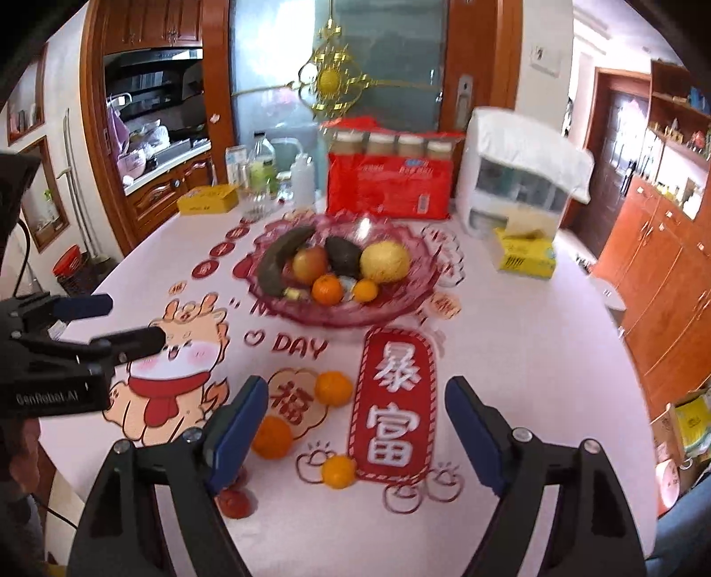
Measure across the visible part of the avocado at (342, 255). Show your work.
Real size ≈ 6.0 cm
Edges: (342, 275), (343, 238)
Apparent size = √((343 − 342)² + (275 − 238)²) = 37 px
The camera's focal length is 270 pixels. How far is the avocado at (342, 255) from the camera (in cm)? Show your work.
Distance from the camera = focal length × real size / apparent size = 270 × 6.0 / 37 = 43.8 cm
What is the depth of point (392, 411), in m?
0.287
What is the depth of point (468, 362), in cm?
33.4
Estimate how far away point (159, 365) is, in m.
0.306
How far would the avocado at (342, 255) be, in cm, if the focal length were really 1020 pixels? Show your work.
Distance from the camera = focal length × real size / apparent size = 1020 × 6.0 / 37 = 165.4 cm
